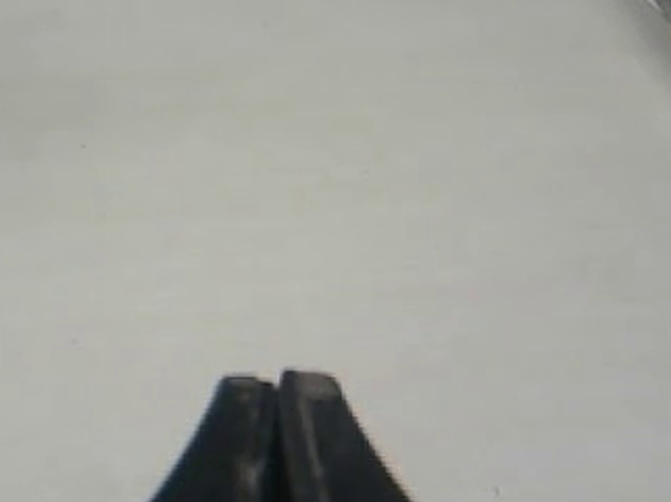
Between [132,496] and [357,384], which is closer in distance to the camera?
[132,496]

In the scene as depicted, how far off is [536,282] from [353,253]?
0.074 meters

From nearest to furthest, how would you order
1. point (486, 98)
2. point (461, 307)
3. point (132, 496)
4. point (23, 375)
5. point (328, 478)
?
point (328, 478) < point (132, 496) < point (23, 375) < point (461, 307) < point (486, 98)

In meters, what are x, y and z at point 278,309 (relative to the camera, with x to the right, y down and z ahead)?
(-0.022, 0.022, 0.390)

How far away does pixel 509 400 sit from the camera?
363mm

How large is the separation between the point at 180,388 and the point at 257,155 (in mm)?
151

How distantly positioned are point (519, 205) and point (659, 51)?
0.194 meters

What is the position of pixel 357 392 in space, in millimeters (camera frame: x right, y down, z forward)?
(7, 49, 360)

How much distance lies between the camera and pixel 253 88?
521 millimetres

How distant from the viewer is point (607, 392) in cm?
37.1

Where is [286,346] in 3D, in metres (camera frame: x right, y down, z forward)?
(-0.018, 0.035, 0.375)

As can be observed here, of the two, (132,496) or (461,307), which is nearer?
(132,496)

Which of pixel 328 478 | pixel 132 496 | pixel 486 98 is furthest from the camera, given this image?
pixel 486 98

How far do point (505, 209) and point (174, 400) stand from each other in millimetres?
180

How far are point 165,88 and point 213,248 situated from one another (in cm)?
13.3

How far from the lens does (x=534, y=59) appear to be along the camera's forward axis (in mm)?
573

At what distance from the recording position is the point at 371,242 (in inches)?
16.83

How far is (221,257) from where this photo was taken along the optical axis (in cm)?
41.2

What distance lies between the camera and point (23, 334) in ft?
1.204

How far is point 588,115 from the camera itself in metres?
0.527

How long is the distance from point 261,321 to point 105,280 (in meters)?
0.064

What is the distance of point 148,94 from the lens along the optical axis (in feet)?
1.668
